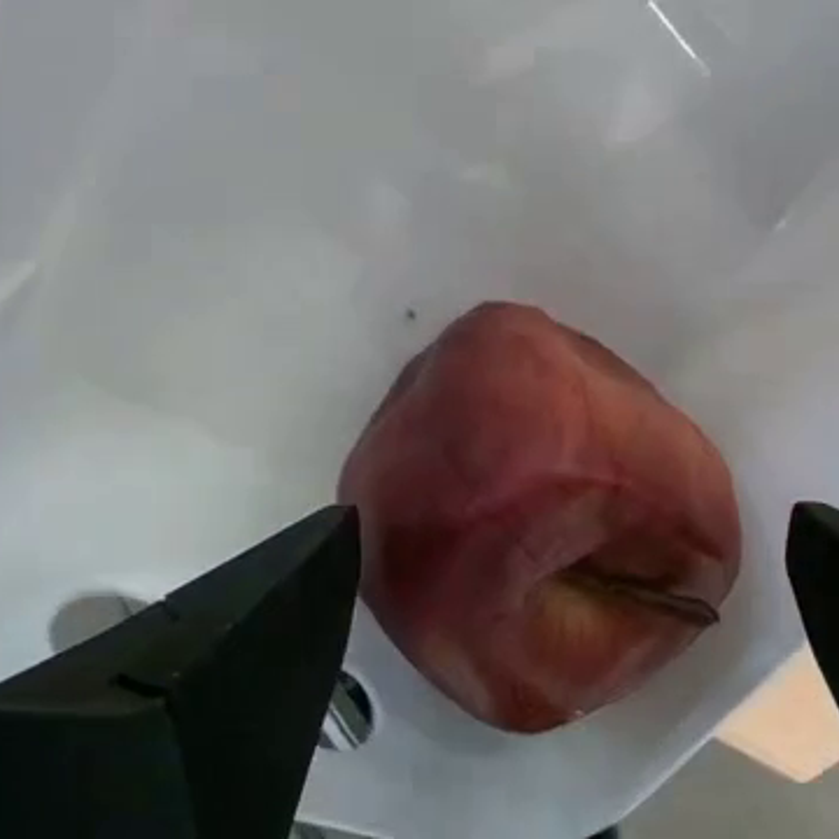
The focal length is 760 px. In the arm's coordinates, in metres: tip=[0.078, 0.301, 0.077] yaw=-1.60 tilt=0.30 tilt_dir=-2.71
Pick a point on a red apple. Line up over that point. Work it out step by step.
Red apple: at (537, 481)
Where the gripper would land: (589, 526)
Offset right in the image ≈ -0.008 m
Offset up in the image ≈ 0.007 m
Image right, in the arm's axes = (cos(yaw), sin(yaw)) = (cos(-1.60), sin(-1.60)) = (-0.029, -1.000)
Image up, in the arm's axes = (-sin(yaw), cos(yaw)) = (1.000, -0.029)
Move = offset right × image right + offset up × image up = -0.008 × (-0.029, -1.000) + 0.007 × (1.000, -0.029) = (0.007, 0.008) m
New position = tip + move = (0.078, 0.301) + (0.007, 0.008) = (0.085, 0.309) m
Length of the move = √(0.007² + 0.008²) = 0.011 m
Lined up already (within 0.02 m)? 0.011 < 0.02, so yes
